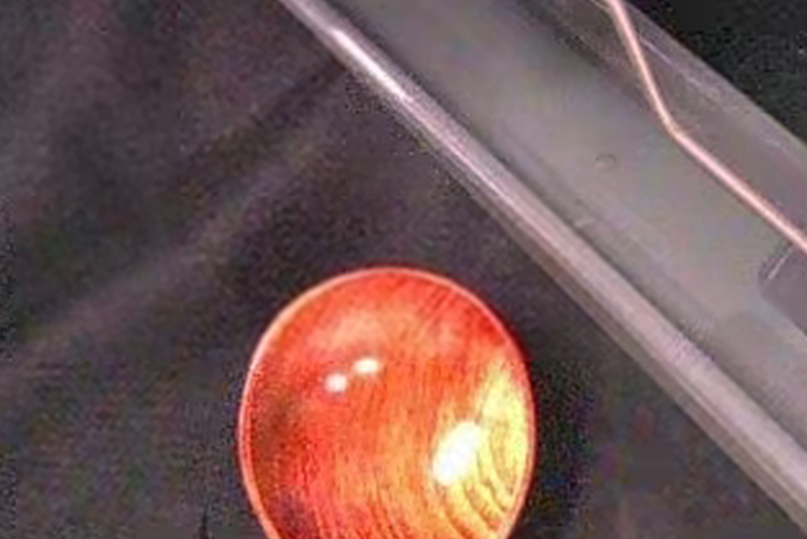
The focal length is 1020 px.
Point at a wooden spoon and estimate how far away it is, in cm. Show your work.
Position in the image: (388, 406)
Opposite edges: (253, 502), (522, 502)
Size in the image = 522 − 253 = 269 px
True size ≈ 5.4 cm
Depth = focal length × true size ÷ size in the image = 1020 × 5.4 ÷ 269 = 20.5 cm
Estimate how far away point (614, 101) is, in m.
0.261
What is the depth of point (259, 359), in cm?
21.1
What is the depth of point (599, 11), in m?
0.270
